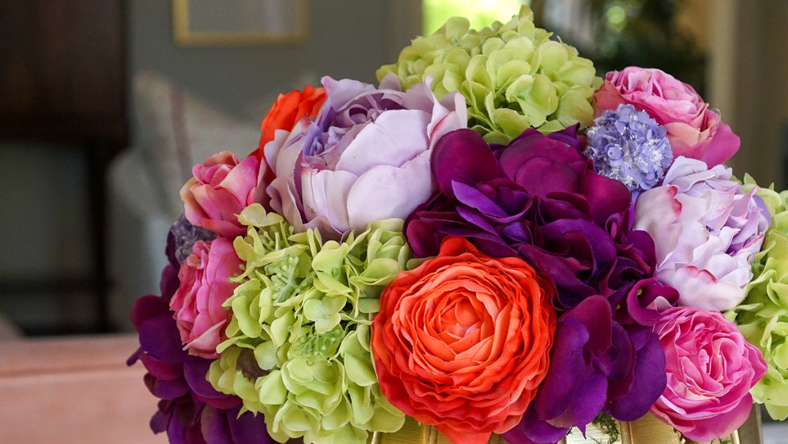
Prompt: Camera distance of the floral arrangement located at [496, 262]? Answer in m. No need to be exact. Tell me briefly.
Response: The floral arrangement located at [496, 262] appears at a camera distance of 0.91 metres.

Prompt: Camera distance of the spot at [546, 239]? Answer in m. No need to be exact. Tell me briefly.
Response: The spot at [546, 239] appears at a camera distance of 0.92 metres.

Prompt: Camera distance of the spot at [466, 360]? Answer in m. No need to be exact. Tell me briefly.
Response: The spot at [466, 360] appears at a camera distance of 0.90 metres.

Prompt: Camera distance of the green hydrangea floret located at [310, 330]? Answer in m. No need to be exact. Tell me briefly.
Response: The green hydrangea floret located at [310, 330] appears at a camera distance of 0.94 metres.

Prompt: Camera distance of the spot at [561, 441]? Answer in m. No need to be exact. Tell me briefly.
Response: The spot at [561, 441] appears at a camera distance of 0.95 metres.

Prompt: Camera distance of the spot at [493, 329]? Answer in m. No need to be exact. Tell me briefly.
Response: The spot at [493, 329] appears at a camera distance of 0.90 metres.

